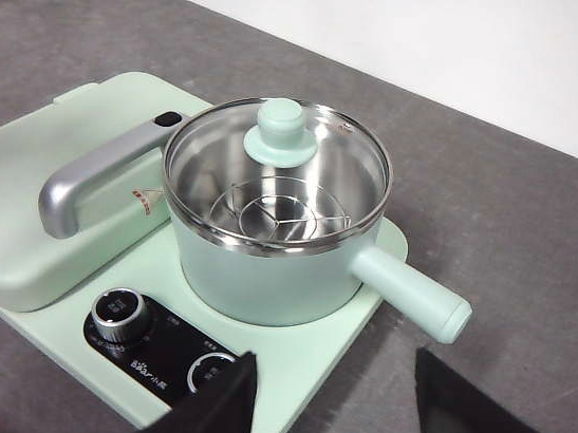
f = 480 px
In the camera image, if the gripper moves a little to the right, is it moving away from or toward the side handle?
toward
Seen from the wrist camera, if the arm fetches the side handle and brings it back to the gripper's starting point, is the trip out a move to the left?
no
